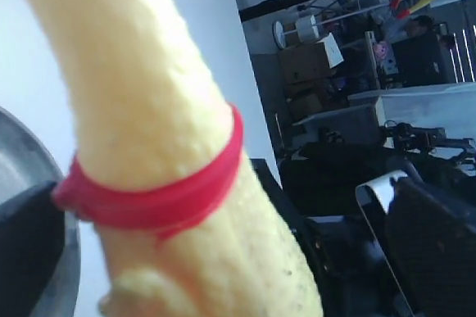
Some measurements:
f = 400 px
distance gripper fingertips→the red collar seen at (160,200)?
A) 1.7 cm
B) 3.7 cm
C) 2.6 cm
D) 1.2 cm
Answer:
B
